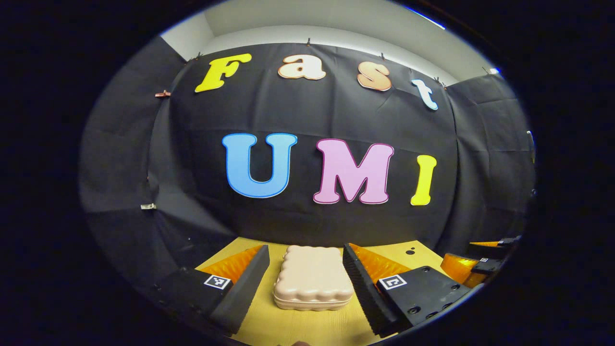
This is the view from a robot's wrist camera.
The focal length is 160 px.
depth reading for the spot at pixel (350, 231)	73 cm
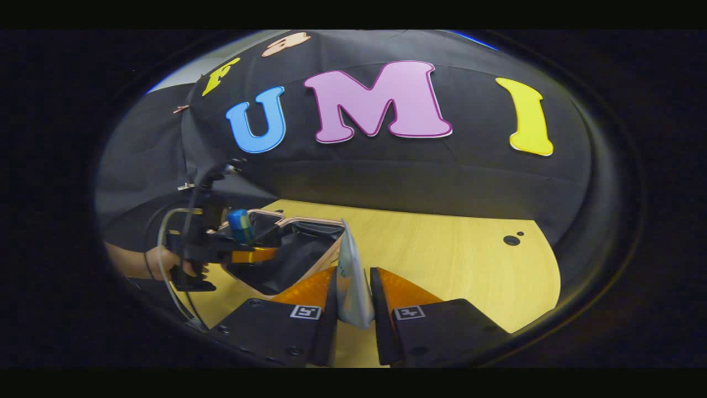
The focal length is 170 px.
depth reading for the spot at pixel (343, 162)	49 cm
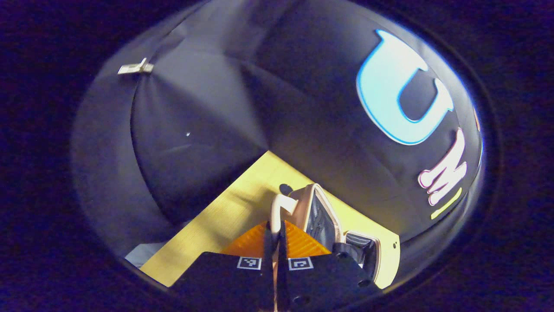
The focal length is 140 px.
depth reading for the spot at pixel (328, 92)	28 cm
